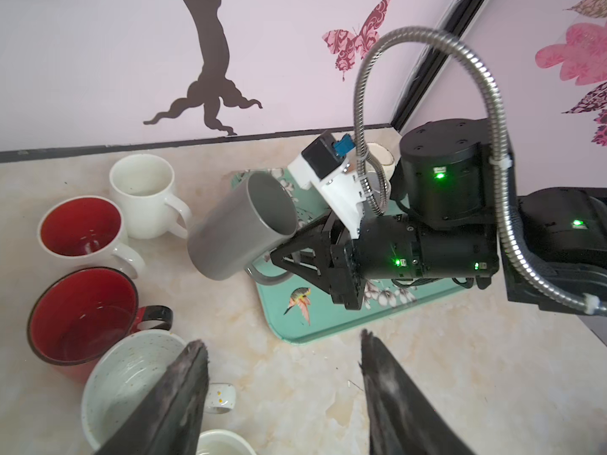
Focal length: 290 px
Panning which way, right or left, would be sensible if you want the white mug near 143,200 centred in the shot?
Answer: left
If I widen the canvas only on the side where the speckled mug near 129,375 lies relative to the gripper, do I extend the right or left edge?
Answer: left
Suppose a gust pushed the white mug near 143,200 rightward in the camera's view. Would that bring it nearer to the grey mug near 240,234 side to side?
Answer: yes
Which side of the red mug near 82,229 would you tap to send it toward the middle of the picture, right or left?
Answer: left
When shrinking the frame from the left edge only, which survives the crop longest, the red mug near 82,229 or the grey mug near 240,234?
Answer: the grey mug
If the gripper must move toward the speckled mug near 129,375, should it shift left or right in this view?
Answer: left
